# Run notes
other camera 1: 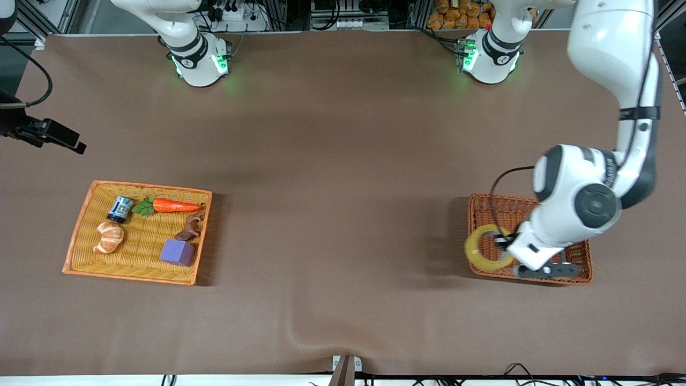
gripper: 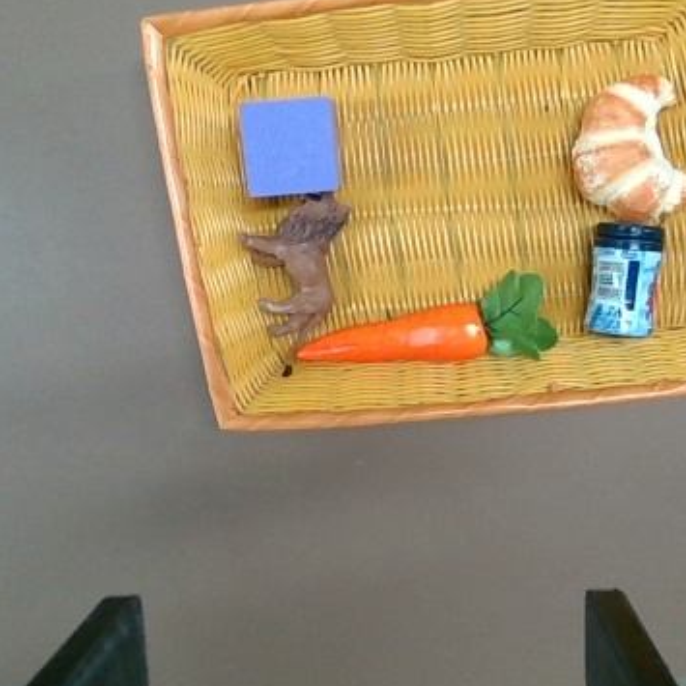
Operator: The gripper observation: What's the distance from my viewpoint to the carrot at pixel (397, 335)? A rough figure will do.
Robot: 546 millimetres
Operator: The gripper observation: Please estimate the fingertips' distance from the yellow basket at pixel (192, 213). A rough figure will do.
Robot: 392 millimetres
